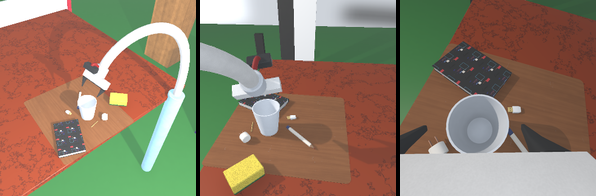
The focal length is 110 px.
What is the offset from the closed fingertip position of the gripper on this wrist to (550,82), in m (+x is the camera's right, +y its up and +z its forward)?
(0.184, 0.075, 0.235)

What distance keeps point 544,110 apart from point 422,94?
0.318m

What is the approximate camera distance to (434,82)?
0.289m

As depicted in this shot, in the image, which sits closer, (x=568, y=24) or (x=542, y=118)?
(x=542, y=118)

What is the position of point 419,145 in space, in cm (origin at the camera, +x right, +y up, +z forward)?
(-16.6, -9.9, 23.2)

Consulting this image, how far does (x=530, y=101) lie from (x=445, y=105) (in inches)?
8.74

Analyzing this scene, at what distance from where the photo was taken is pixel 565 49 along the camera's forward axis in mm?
407

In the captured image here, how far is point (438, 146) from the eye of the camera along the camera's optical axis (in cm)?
21.3

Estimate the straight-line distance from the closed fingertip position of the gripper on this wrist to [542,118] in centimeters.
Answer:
23.4

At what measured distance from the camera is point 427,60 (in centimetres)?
132.0

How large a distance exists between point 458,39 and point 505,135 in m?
0.345

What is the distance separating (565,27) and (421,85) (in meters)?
1.338

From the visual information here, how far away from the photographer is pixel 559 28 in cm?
45.1

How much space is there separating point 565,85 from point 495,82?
0.224 meters

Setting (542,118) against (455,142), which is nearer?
(455,142)

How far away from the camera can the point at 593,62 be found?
15.84 inches

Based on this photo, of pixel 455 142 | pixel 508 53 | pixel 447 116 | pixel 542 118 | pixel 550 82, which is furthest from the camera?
pixel 508 53

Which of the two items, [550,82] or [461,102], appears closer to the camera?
[461,102]

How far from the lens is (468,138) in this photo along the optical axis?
0.240m

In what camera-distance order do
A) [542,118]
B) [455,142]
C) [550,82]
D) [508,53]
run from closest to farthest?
[455,142] < [542,118] < [550,82] < [508,53]

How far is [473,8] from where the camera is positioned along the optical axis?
0.427m

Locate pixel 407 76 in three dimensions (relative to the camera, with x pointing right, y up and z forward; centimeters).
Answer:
(-99.1, 23.7, 121.3)

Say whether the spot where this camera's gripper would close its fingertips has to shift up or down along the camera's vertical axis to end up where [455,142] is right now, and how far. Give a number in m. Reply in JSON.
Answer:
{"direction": "down", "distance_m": 0.035}

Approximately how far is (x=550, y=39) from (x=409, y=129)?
20.41 inches

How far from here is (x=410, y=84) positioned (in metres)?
1.184

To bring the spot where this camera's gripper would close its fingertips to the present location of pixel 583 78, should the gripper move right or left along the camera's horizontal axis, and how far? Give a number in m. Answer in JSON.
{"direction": "right", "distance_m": 0.305}

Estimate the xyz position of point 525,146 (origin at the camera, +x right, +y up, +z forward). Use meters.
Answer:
(0.065, -0.115, 0.259)
